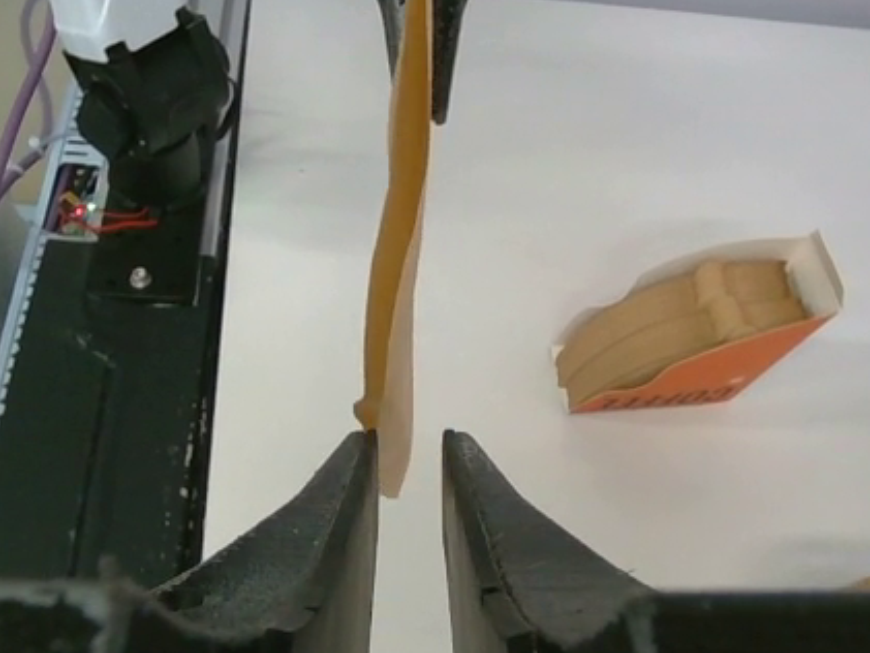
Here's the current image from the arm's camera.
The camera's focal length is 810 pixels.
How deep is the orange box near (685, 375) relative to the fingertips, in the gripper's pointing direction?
About 22.8 cm.
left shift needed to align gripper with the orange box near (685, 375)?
Nope.
